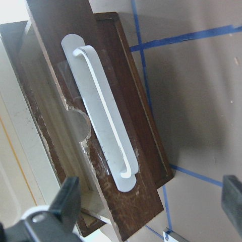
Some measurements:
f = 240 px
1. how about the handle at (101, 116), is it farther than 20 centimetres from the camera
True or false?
true
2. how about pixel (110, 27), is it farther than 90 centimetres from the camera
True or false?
false
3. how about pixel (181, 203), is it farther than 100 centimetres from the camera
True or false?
false
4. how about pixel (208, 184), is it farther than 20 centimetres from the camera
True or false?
true
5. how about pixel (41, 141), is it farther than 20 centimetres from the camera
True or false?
true
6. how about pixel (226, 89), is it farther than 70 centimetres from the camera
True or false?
false
